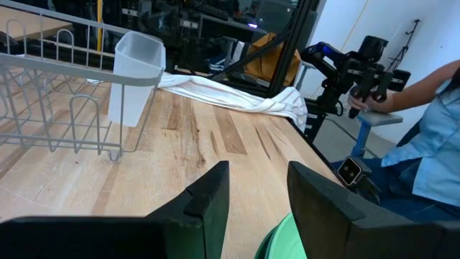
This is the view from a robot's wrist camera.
The gripper's vertical error to the light green plate at pixel <286, 247>, expressed in its own frame, is 123 mm down.
The side-to-side move that centers the gripper on the light green plate at pixel <286, 247> is 41 mm right.
Counting only the direction the gripper points, the light green plate at pixel <286, 247> is ahead of the jaw tips by 72 mm.
